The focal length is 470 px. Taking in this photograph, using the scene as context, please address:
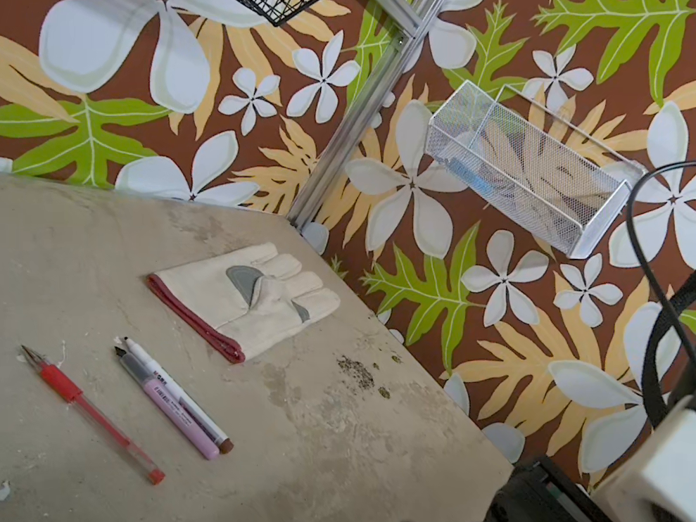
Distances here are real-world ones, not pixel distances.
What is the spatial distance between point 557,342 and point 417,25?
21.43 inches

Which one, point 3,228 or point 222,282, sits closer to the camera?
point 3,228

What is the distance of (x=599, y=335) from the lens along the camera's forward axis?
64.3 cm

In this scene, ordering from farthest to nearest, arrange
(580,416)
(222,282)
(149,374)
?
(580,416) > (222,282) > (149,374)

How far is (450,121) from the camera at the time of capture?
691 mm

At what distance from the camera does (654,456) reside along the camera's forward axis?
89 millimetres

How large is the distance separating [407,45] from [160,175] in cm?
44.1

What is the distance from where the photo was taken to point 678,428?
0.091 metres

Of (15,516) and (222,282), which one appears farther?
(222,282)

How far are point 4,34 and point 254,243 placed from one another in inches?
13.09

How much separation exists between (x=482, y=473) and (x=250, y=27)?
0.623 meters

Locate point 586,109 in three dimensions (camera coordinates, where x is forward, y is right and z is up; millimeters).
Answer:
(663, 357, 213)

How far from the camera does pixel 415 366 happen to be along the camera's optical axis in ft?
2.358

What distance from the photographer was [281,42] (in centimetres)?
70.5

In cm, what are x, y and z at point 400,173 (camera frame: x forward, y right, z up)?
(85.2, 9.8, 14.5)

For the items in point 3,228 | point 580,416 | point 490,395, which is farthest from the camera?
point 490,395

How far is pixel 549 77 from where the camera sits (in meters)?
0.697

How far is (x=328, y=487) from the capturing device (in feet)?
1.445

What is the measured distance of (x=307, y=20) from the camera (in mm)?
708

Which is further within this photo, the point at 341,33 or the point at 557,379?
the point at 341,33

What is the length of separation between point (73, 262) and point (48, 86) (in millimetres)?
188

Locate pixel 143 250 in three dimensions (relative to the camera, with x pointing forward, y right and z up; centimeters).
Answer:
(58.1, -21.8, 0.9)

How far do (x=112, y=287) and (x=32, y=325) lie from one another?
0.090 m
